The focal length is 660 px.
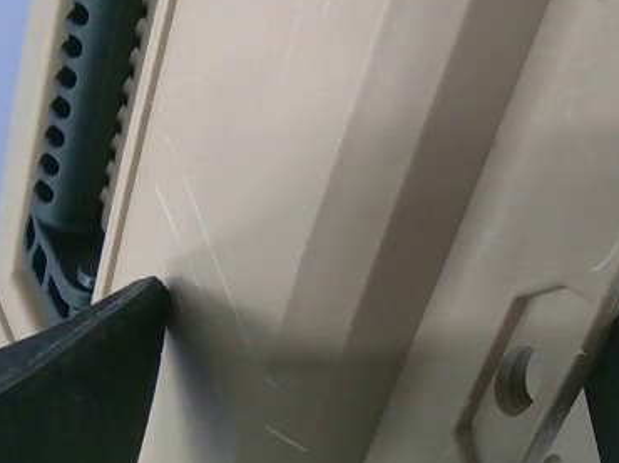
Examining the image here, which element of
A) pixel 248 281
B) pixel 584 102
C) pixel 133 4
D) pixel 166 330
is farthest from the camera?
pixel 133 4

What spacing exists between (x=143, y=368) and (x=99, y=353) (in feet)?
0.064

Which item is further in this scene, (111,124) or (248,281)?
(111,124)

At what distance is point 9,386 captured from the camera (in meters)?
0.094

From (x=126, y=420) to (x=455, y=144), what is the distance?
3.17 inches

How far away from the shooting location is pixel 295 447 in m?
0.125

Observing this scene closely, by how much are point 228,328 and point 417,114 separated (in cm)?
5.7

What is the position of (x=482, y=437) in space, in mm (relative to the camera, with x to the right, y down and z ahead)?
(31, 37, 115)

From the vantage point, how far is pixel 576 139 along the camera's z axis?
101 mm

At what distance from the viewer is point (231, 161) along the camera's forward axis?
0.127 metres

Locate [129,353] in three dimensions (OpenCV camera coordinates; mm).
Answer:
(-34, 23, 131)

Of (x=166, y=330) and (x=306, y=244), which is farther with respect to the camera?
(x=166, y=330)

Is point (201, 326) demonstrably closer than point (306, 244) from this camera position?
No

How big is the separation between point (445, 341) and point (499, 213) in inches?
1.03

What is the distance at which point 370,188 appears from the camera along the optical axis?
4.14 inches

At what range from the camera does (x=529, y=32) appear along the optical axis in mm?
103

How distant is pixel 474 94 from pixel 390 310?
0.134ft

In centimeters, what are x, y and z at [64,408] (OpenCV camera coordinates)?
(-3.7, 2.7, 10.8)

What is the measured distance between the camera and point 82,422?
114 mm

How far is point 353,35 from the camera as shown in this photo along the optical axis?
0.101 m

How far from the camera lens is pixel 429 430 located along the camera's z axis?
0.123 metres

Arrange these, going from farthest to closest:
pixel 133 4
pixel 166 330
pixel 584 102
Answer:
pixel 133 4, pixel 166 330, pixel 584 102
